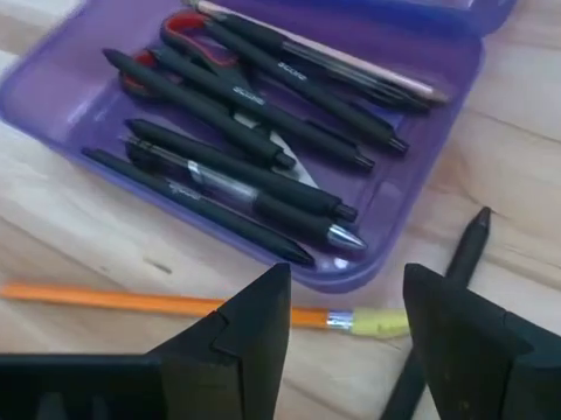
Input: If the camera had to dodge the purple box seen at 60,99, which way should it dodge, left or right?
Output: Right
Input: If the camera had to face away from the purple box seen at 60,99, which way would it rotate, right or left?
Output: Right
